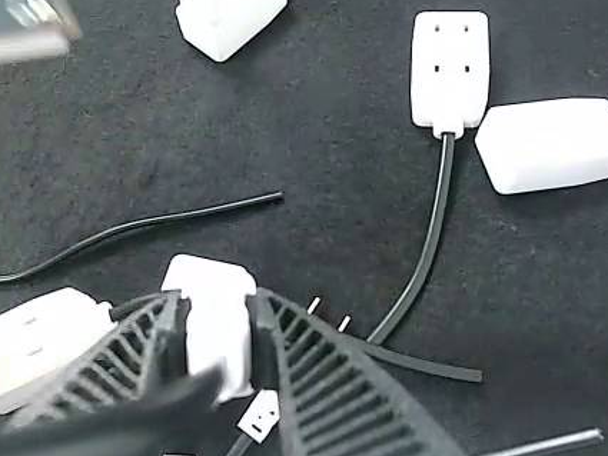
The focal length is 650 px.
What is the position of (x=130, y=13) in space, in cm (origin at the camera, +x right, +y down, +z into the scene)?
(-8.6, -10.7, 31.6)

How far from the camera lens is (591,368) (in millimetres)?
224

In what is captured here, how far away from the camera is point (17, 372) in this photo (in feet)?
0.701

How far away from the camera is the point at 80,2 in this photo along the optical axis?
323 millimetres

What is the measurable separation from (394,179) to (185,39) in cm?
12.4

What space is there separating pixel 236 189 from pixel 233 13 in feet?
0.268

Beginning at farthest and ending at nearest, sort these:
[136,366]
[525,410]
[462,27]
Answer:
1. [462,27]
2. [525,410]
3. [136,366]

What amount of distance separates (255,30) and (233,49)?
0.54 inches

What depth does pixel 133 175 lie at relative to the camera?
27.4 centimetres

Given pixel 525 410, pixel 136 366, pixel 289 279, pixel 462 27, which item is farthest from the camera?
pixel 462 27

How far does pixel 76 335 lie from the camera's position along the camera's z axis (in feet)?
0.720

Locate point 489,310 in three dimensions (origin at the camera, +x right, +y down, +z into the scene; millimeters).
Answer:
(65, 29, 235)

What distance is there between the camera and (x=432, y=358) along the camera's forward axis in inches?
9.02

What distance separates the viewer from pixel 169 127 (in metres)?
0.283

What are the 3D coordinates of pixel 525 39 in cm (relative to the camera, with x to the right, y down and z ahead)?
(9.5, -8.1, 28.6)

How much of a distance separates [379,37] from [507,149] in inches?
3.23

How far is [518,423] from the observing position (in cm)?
21.8

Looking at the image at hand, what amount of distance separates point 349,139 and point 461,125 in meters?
0.044

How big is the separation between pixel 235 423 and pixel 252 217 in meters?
0.079

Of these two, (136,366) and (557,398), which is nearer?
(136,366)

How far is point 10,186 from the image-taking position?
27.7 cm

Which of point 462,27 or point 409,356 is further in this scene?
point 462,27
